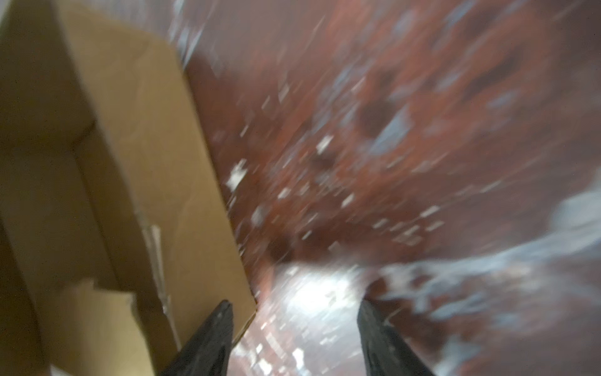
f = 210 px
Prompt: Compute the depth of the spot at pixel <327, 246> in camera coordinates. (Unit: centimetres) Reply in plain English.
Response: Its depth is about 9.9 centimeters.

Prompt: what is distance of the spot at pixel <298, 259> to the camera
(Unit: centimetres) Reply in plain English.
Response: Estimated at 10.7 centimeters.

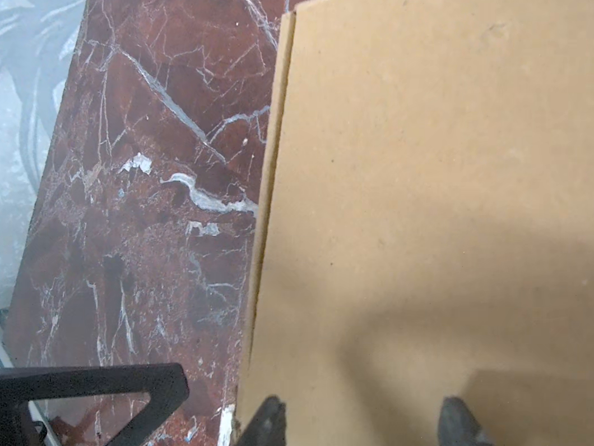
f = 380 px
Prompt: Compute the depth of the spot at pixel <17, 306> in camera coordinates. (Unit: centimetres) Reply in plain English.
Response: Its depth is about 48.9 centimeters.

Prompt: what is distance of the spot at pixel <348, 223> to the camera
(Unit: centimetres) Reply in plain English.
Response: Estimated at 12.3 centimeters.

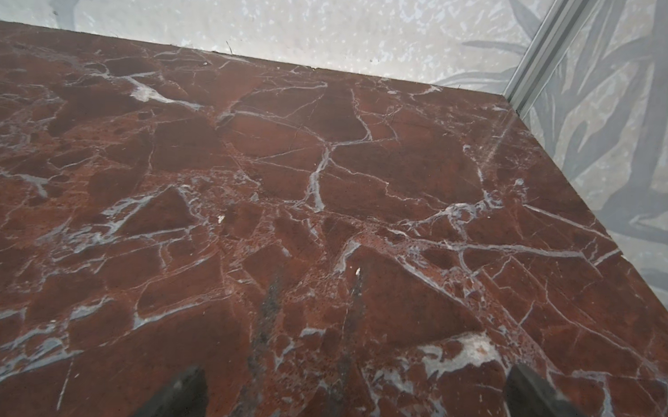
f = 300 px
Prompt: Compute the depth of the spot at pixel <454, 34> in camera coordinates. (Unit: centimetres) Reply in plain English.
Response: Its depth is about 39.9 centimeters.

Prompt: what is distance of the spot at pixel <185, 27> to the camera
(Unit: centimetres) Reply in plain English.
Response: Estimated at 38.3 centimeters.

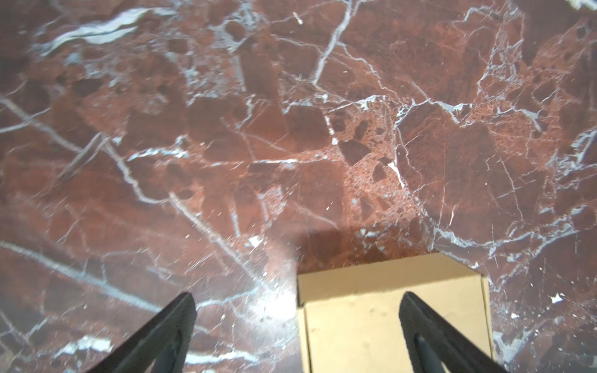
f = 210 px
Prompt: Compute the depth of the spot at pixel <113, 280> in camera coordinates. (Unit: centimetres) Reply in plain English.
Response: Its depth is about 20.3 centimeters.

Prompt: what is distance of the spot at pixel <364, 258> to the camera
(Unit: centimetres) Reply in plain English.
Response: Estimated at 21.4 centimeters.

